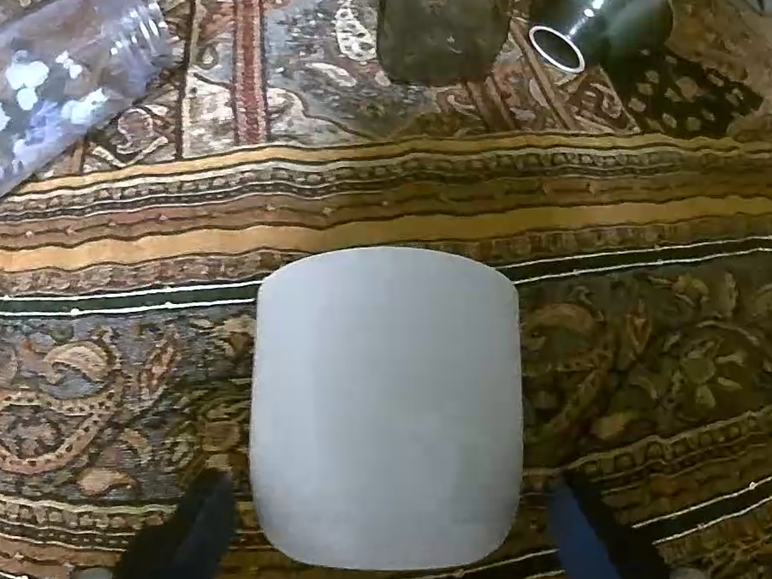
Please report the distance between the lens and the green metal cup at (602, 7). Report lengths in mm. Roughly 193 mm
Is the white cup at (388, 408) small enough across to fit a 100 mm opening? Write 1 for yes and 0 for no. 1
Which one is closer to the lens, the white cup at (388, 408) or the patterned cloth at (12, 385), in this image? The white cup
